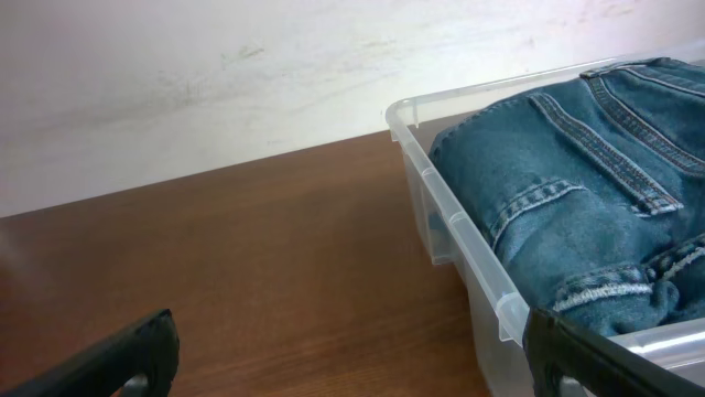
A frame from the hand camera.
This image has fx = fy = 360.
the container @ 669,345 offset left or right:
right by 3.9 inches
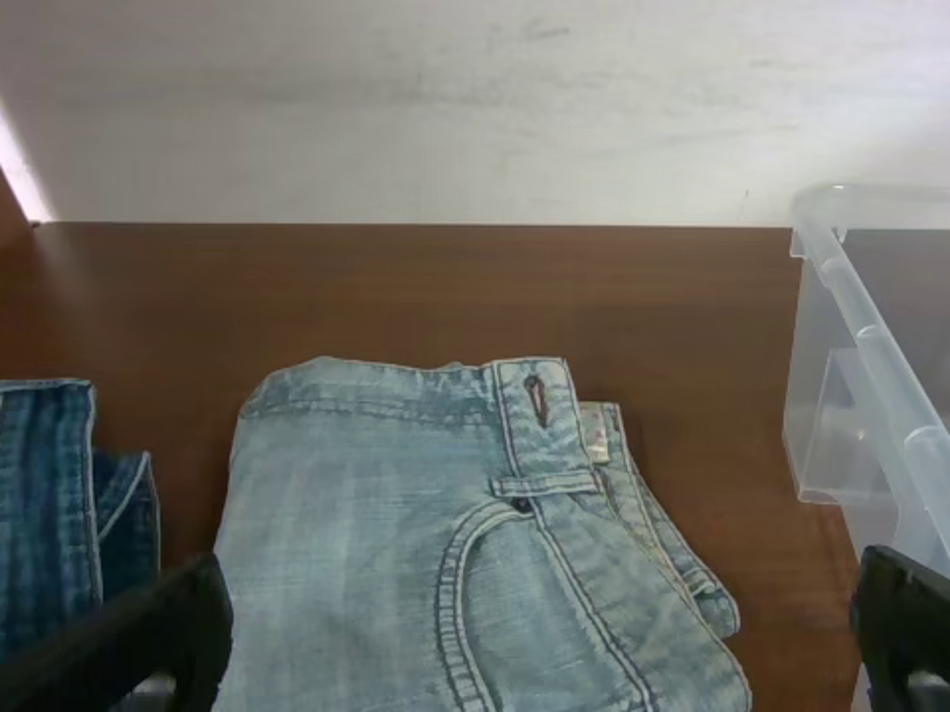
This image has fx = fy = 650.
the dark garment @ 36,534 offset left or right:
left by 7.9 inches
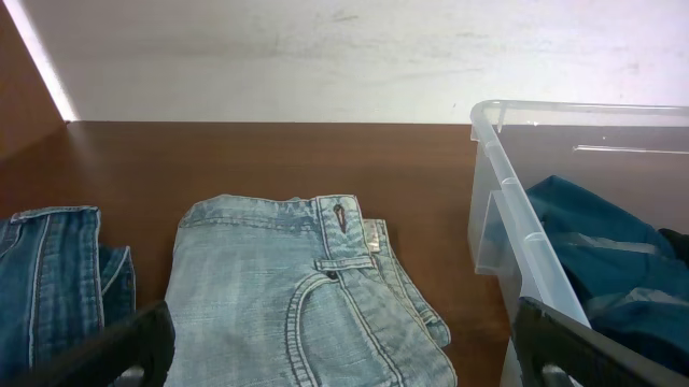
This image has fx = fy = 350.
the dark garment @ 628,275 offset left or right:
right by 7.3 inches
